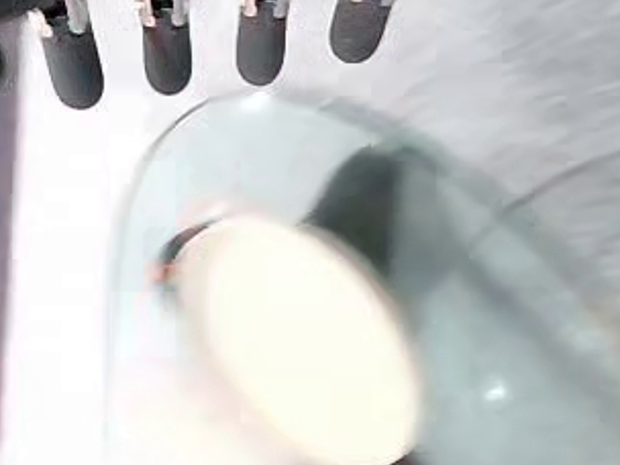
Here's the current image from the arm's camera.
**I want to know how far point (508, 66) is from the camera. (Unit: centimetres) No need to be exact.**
73 cm.

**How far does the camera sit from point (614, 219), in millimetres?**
719 mm.

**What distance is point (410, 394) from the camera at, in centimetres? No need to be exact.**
40 cm.

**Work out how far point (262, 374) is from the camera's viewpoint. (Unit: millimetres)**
493 mm.

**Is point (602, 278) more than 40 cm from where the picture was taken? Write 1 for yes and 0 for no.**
1

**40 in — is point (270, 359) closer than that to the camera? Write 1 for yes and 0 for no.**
1

